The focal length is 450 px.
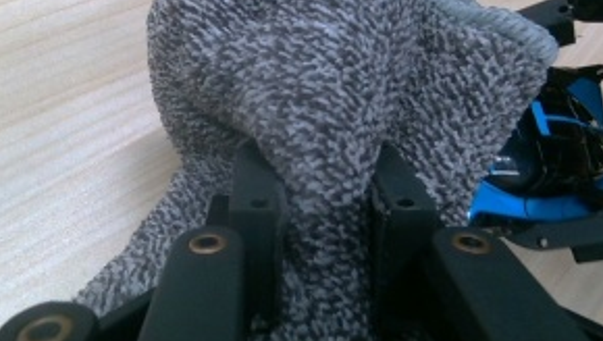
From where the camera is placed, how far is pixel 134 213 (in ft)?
0.53

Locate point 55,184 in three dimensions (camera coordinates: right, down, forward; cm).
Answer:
(-8.8, 0.5, 15.5)

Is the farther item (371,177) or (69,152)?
(69,152)

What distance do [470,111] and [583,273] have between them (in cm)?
18.7

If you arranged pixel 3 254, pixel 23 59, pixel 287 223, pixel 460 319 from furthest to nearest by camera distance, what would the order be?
1. pixel 23 59
2. pixel 3 254
3. pixel 287 223
4. pixel 460 319

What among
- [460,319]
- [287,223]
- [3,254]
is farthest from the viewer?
[3,254]

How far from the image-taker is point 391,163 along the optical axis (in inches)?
3.43

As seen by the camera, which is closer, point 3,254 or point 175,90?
point 175,90

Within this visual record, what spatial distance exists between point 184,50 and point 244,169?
0.03 metres

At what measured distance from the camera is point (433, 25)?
3.72 inches

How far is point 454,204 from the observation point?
0.310 feet

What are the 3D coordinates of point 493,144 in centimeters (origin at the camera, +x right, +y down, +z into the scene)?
(3.9, -0.6, 9.5)

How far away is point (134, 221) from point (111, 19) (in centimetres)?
8.9

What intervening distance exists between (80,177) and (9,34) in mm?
66

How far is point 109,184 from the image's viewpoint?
0.16 meters

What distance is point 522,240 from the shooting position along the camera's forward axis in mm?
145

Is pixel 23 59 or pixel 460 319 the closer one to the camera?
pixel 460 319

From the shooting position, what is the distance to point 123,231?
0.521 feet

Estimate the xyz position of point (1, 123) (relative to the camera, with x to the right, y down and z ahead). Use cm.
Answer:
(-10.9, -1.7, 15.5)

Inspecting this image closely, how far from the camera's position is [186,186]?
0.343 ft

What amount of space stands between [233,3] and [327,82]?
27 mm

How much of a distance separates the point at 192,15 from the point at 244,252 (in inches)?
1.98

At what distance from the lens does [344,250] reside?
0.265ft
